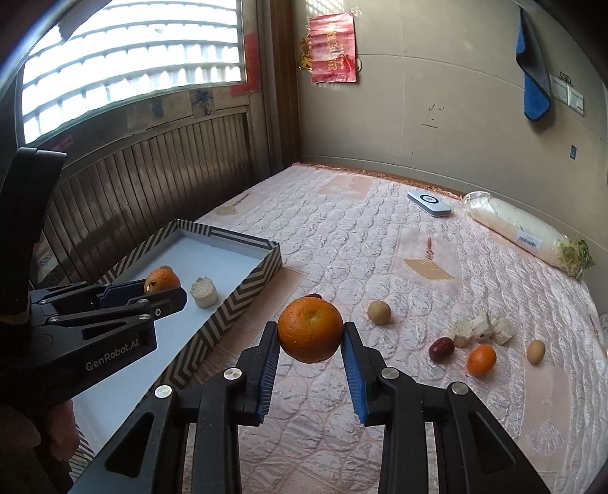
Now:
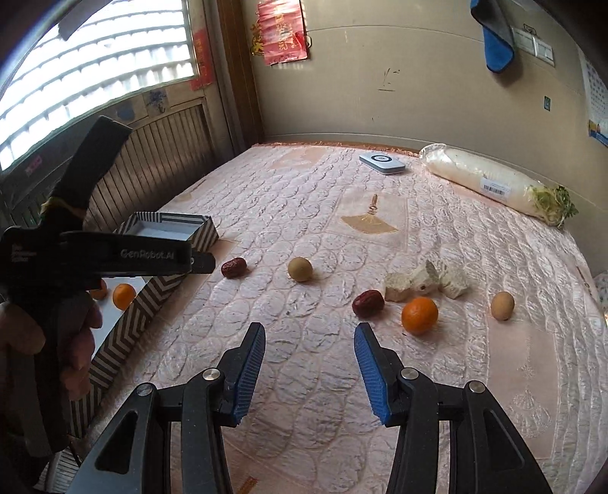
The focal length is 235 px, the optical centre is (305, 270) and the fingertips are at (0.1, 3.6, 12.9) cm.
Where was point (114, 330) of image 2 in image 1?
[174, 362]
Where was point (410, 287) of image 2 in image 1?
[473, 335]
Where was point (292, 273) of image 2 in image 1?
[373, 316]
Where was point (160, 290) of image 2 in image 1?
[225, 319]
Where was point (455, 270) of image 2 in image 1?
[504, 320]
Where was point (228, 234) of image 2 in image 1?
[292, 263]
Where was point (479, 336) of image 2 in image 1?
[519, 376]
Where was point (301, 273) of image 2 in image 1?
[382, 317]
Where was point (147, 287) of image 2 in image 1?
[214, 316]
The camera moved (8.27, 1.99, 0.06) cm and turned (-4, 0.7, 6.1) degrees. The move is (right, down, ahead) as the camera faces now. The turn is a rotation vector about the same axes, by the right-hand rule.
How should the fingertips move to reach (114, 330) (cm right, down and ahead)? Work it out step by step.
Match in image 1: (174, 362)
Lens distortion: too large to triangulate
Depth ≈ 16.9 cm
Right of the camera ≈ -18.8 cm
Down from the camera ≈ 5.9 cm
From the fingertips = (right, down, depth) - fingertips = (-18.8, 5.9, 16.9) - (0.1, 3.6, 12.9) = (-18.9, 2.3, 4.0) cm
Between the fingers? no
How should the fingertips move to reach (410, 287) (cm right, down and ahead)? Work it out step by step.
Match in image 1: (473, 335)
Lens distortion: too large to triangulate
Depth ≈ 19.9 cm
Right of the camera ≈ 9.6 cm
Down from the camera ≈ 1.6 cm
From the fingertips = (right, down, depth) - fingertips = (9.6, 1.6, 19.9) - (0.1, 3.6, 12.9) = (9.5, -2.0, 7.0) cm
Between the fingers? no
